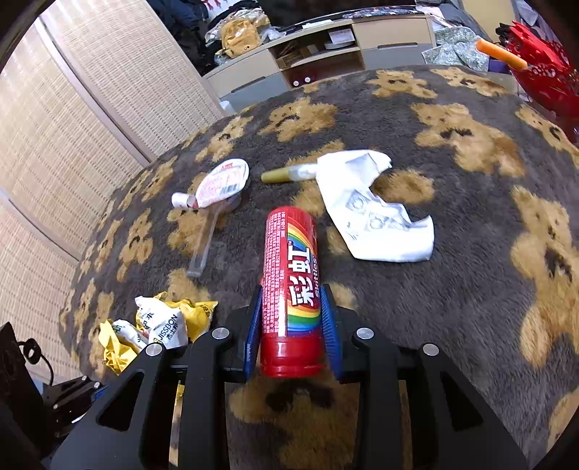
distant one of the spot at (216, 243), the spot at (153, 222): spot at (153, 222)
the spot at (182, 358)/the spot at (106, 261) closer to camera: spot at (182, 358)
the spot at (455, 238) or the spot at (368, 95) in front: spot at (455, 238)
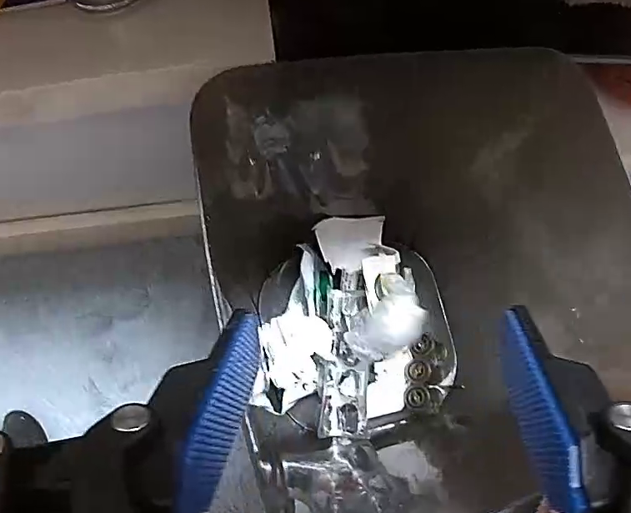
distant one of the spot at (160, 252), the spot at (340, 94): spot at (160, 252)
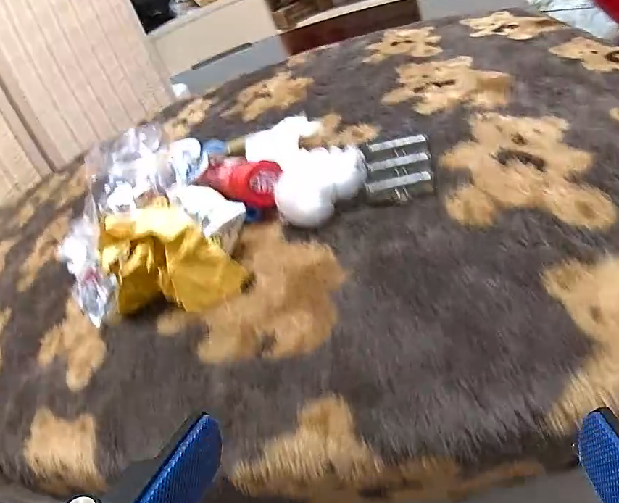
distant one of the spot at (90, 345), the spot at (536, 169): spot at (90, 345)
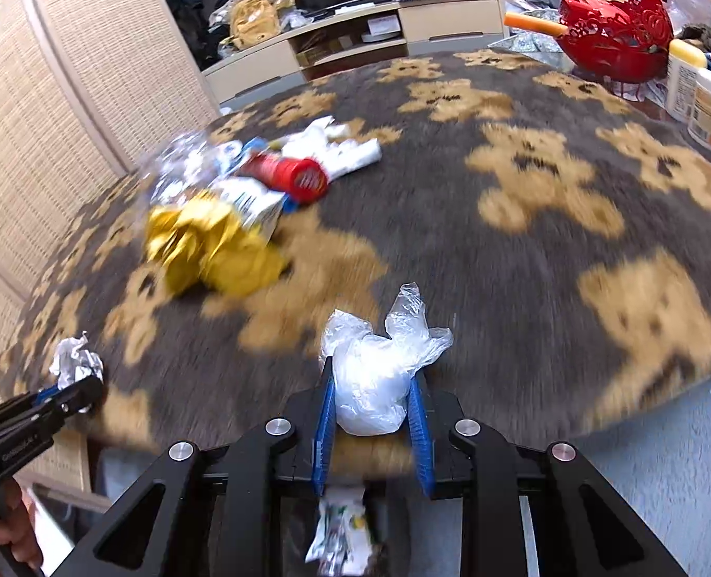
distant one of the spot at (542, 343), the spot at (457, 120): spot at (457, 120)
